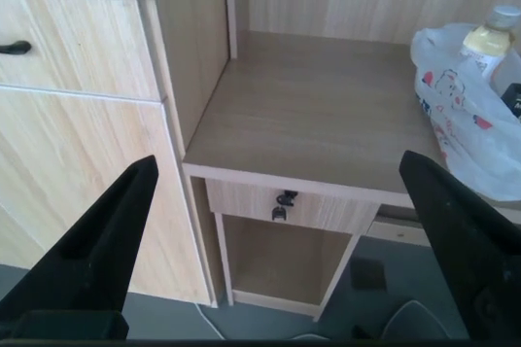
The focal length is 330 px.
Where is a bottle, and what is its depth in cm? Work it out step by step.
Position in the image: (488, 41)
Endpoints: (476, 27), (510, 49)
Apparent span = √((510 - 476)² + (49 - 27)²) = 40 px
Real span ≈ 5.6 cm
Distance from the camera = focal length × real span / apparent span = 330 × 5.6 / 40 = 46.2 cm
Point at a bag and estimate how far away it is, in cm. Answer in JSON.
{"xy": [499, 154], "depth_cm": 41.2}
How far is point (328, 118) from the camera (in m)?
0.558
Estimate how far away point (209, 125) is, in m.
0.543
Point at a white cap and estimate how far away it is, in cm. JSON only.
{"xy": [503, 17], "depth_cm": 45.8}
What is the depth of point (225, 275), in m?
0.820
